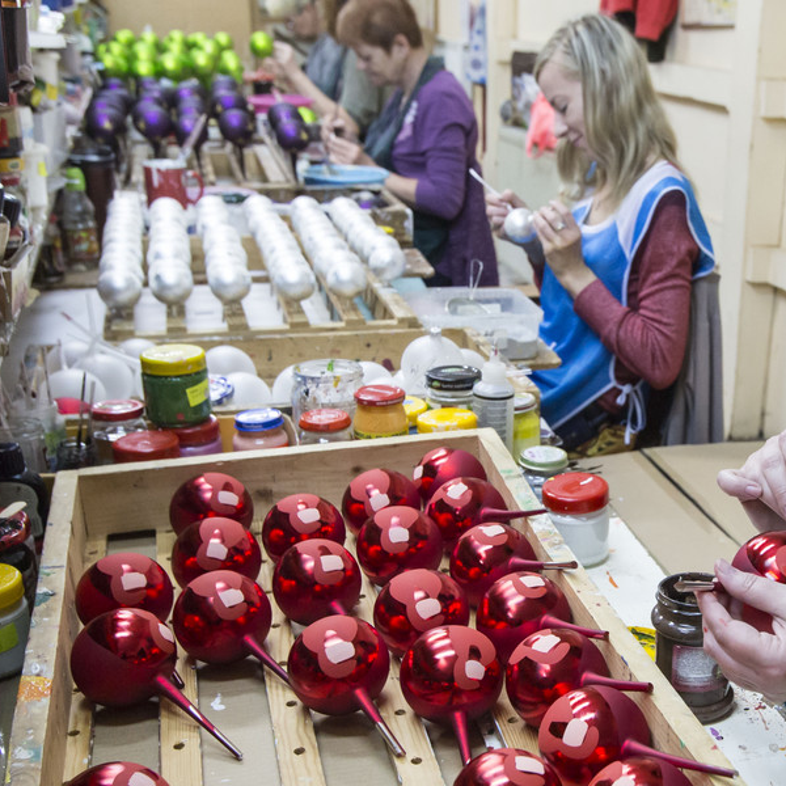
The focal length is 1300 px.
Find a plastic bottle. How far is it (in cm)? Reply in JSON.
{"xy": [77, 222], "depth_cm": 265.6}
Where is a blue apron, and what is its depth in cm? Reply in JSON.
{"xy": [615, 275], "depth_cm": 219.5}
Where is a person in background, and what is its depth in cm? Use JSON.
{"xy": [609, 241], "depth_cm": 218.8}
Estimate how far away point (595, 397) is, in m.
2.239
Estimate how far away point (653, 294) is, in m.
2.130
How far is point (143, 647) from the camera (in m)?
1.150
